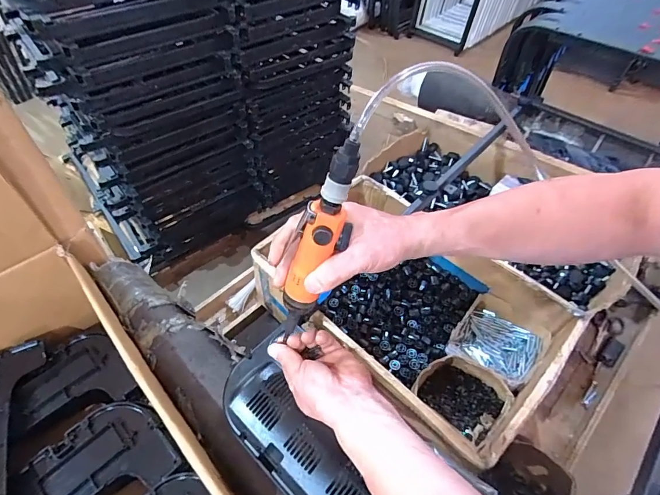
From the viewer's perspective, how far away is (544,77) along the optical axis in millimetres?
1274

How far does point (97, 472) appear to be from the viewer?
1.845 ft

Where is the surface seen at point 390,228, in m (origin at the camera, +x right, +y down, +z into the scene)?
(0.061, -0.019, 0.403)

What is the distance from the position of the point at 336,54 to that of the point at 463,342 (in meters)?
1.21

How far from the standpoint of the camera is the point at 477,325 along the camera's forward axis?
83.8 centimetres

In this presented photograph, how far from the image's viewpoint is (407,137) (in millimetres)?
1094

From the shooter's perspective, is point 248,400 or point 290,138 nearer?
point 248,400

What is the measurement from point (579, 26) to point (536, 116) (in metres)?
0.20

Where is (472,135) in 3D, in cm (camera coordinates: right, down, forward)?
(36.7, -29.1, 104.3)

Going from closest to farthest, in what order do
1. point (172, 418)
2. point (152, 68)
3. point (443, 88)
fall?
point (172, 418)
point (152, 68)
point (443, 88)

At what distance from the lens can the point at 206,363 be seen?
59.0cm

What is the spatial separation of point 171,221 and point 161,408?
116.2 centimetres

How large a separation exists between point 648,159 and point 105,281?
1.17 meters

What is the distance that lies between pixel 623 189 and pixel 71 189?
212.9 centimetres

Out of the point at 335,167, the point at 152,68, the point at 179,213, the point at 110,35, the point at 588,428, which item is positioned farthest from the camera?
the point at 179,213

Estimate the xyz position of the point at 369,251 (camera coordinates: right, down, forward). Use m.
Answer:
(0.038, 0.004, 0.387)

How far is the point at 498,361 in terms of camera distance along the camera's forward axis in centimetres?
77.9

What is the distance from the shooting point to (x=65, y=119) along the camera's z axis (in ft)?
4.71

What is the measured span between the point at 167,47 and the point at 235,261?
0.97m

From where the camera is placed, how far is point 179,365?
0.58m

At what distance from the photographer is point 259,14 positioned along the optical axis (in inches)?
47.09

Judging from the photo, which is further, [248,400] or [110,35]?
[110,35]

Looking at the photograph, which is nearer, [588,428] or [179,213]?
[588,428]
